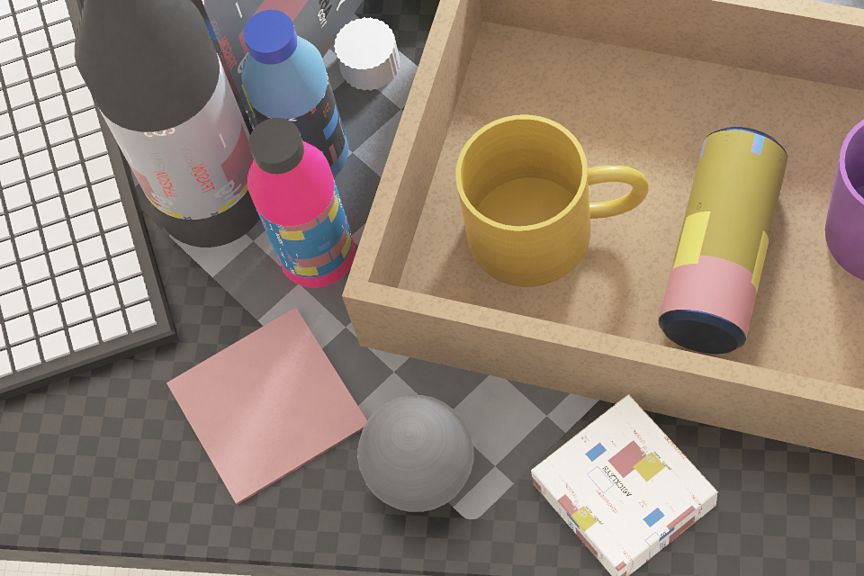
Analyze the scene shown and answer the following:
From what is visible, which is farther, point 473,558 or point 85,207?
point 85,207

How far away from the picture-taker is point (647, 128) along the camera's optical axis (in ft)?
3.758

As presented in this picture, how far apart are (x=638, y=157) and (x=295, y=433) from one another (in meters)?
0.283

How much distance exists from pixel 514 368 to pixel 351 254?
5.35 inches

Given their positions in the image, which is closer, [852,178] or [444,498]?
[444,498]

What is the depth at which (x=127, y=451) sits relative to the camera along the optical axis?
109.2 centimetres

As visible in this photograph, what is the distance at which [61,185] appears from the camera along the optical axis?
1159 millimetres

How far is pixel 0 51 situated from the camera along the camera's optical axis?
120.9 centimetres

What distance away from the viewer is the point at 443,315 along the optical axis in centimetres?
102.5

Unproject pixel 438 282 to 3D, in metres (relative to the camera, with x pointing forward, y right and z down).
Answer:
(1.115, 0.004, -0.004)

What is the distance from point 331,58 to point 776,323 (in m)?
0.352

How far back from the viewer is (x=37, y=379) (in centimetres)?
110.6

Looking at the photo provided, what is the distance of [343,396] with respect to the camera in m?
1.088

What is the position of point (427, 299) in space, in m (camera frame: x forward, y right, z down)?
(1.031, -0.003, 0.007)

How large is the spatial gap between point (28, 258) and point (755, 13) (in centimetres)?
49.0

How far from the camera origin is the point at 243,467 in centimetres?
107.6

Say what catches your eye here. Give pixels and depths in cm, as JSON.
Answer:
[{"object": "bottle", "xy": [292, 85], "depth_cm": 105.8}, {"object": "tile", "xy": [266, 405], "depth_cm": 109.1}]
